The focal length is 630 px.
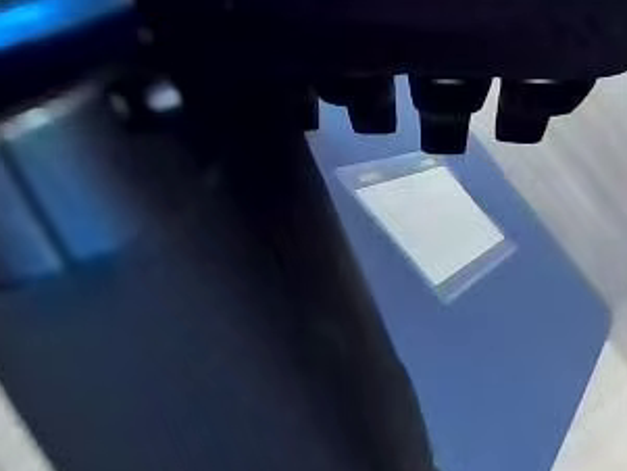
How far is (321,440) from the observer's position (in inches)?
2.46

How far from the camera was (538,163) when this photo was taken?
1.101ft

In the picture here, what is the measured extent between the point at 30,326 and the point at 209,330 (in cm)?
1.4

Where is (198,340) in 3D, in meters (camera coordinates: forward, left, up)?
(0.056, 0.010, -0.009)

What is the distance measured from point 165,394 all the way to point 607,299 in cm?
32.0

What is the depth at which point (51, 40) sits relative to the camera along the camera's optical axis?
5.1 centimetres

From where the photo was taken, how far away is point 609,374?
314mm

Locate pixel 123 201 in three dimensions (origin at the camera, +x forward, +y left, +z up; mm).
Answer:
(52, 14, 3)

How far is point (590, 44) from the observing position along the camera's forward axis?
5.7cm

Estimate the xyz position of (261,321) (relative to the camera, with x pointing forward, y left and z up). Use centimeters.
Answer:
(5.8, 0.5, -0.8)

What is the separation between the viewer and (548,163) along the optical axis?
328 millimetres

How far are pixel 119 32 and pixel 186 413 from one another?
32mm

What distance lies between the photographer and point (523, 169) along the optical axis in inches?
13.79

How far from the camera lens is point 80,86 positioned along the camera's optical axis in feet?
0.164

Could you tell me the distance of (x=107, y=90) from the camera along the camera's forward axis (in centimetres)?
5.0

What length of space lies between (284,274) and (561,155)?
0.961ft
